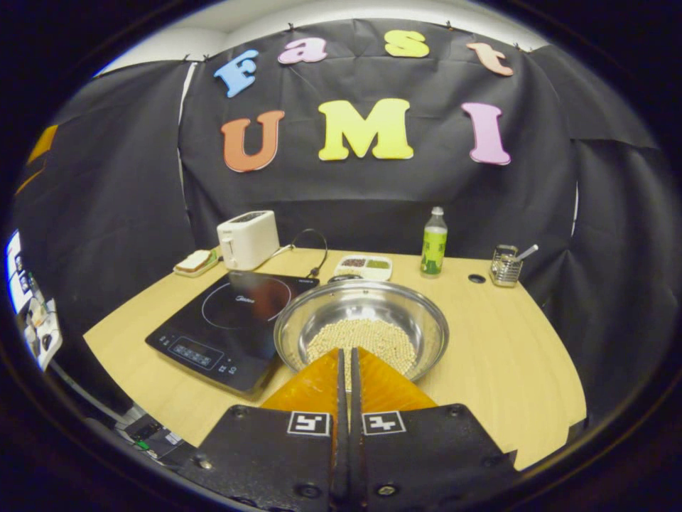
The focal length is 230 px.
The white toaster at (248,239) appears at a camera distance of 25in.
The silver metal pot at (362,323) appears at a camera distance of 17in.
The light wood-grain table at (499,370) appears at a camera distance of 11in.
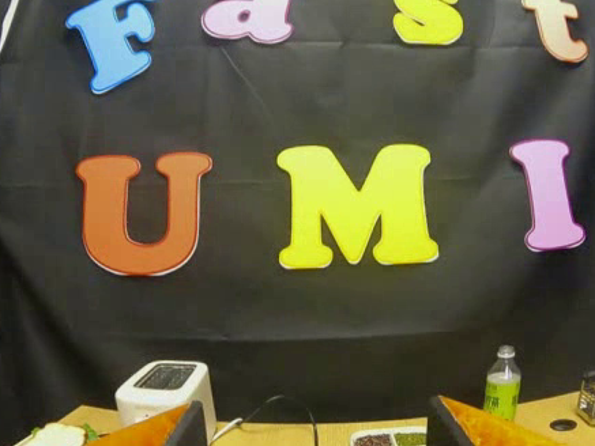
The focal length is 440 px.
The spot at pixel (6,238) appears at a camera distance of 34in.
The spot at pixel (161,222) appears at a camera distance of 37in.
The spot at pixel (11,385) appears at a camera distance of 31in.
